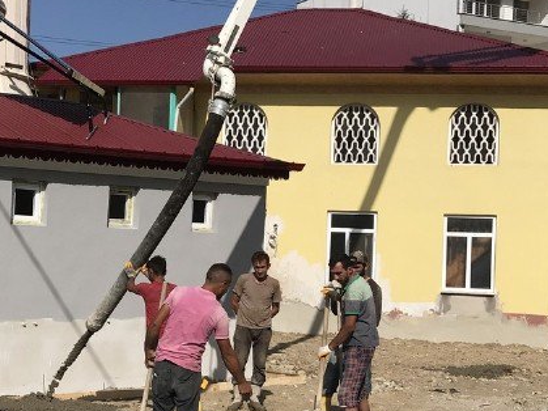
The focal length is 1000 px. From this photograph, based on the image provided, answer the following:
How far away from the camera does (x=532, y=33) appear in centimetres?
4707

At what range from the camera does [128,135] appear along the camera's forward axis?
46.5 ft

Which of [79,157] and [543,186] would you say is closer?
[79,157]

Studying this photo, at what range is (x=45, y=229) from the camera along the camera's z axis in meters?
12.6

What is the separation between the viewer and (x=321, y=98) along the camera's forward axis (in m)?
21.2

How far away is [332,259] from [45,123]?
903 cm

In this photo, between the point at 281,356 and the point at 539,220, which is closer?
the point at 281,356

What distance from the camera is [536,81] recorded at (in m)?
20.5

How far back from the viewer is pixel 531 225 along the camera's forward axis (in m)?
20.4

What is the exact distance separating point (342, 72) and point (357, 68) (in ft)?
1.11

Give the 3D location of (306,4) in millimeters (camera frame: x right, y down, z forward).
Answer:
(1370, -8634, 43576)

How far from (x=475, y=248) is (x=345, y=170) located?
3.08 m

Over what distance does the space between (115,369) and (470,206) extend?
33.0 ft

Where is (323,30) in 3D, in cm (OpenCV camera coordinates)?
(115, -412, 2393)

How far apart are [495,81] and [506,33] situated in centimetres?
2669

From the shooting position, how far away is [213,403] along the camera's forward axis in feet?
41.0

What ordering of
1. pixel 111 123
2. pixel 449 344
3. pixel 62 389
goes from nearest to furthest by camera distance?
pixel 62 389
pixel 111 123
pixel 449 344

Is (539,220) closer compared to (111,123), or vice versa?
(111,123)

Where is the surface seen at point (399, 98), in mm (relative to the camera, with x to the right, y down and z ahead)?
(2572, -2190, 20922)

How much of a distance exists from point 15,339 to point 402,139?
11.1 metres

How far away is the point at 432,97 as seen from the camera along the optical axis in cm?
2086

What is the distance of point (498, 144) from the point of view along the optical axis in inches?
815

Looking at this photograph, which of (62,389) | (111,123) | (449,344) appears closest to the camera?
(62,389)
